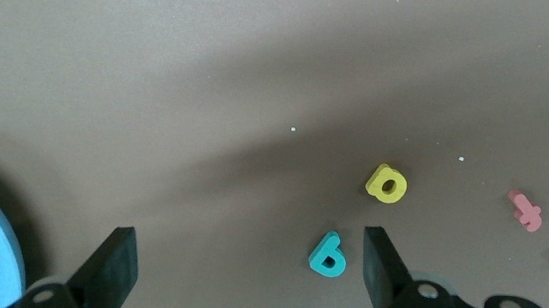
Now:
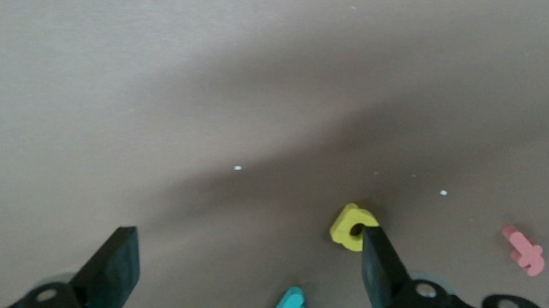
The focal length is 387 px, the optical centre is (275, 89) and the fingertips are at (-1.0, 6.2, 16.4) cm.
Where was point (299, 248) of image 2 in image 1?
[339, 199]
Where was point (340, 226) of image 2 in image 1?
[374, 181]
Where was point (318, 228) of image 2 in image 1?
[355, 182]
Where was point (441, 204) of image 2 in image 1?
[458, 168]
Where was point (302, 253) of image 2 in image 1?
[341, 203]
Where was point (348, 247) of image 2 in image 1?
[380, 200]
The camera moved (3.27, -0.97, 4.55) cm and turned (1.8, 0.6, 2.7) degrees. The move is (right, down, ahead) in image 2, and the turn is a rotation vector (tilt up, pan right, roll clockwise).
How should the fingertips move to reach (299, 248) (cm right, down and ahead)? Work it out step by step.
Match in image 1: (339, 199)
Lens distortion: small
With the camera's turn undone = (339, 199) rotated by (-1.8, -0.6, -2.7) degrees = (341, 209)
Disparity in x = 341 - 299 = 42 px
Pixels from centre = 341 - 275 = 66 px
Depth = (focal length * move right - pixels from centre * move ahead) / disparity = (387 * 3.27 - 66 * 4.55) / 42 = (1265.49 - 300.3) / 42 = 965.19 / 42 = 23.0 cm
Right of the camera = (x - centre x) * depth / focal length = (299 - 275) * 23.0 / 387 = 1.4 cm
Down from the camera = (y - centre y) * depth / focal length = (248 - 89) * 23.0 / 387 = 9.4 cm
From the fingertips = (right, down, depth) - fingertips = (1.4, 9.4, 23.0) - (-1.0, 6.2, 16.4) = (2.4, 3.2, 6.6) cm
Between the fingers? no
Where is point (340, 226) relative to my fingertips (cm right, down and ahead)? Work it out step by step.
Match in image 1: (374, 181)
Lens distortion: small
With the camera's turn undone = (374, 181) rotated by (-1.8, -0.6, -2.7) degrees = (375, 189)
Disparity in y = 189 - 226 = -37 px
Pixels from centre = 189 - 89 = 100 px
Depth = (focal length * move down - pixels from centre * move ahead) / disparity = (387 * (-0.97) - 100 * 4.55) / (-37) = (-375.39 - 455) / (-37) = -830.39 / (-37) = 22.4 cm
Right of the camera = (x - centre x) * depth / focal length = (340 - 275) * 22.4 / 387 = 3.8 cm
Down from the camera = (y - centre y) * depth / focal length = (226 - 89) * 22.4 / 387 = 7.9 cm
From the fingertips = (right, down, depth) - fingertips = (3.8, 7.9, 22.4) - (-1.0, 6.2, 16.4) = (4.8, 1.7, 6.0) cm
Between the fingers? no
